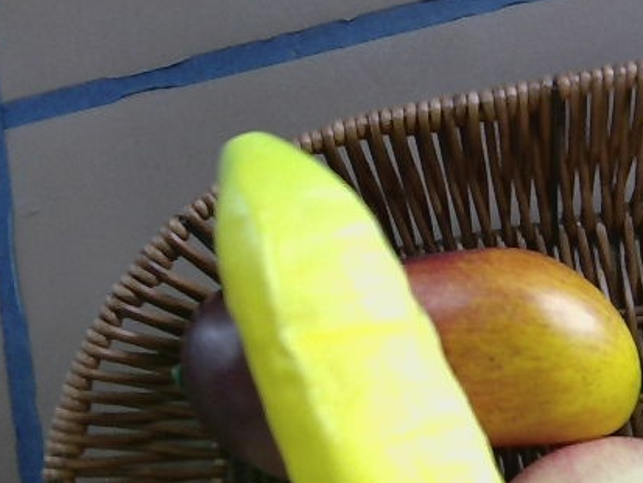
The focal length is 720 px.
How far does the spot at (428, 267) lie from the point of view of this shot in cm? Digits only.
17.9
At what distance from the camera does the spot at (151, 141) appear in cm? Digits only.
26.0
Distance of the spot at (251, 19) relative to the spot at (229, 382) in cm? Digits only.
13.6
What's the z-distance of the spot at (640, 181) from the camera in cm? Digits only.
21.0
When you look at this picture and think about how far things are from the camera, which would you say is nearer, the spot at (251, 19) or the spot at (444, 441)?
spot at (444, 441)
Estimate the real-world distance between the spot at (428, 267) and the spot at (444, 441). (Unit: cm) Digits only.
6.1
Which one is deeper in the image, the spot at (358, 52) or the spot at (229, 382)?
spot at (358, 52)
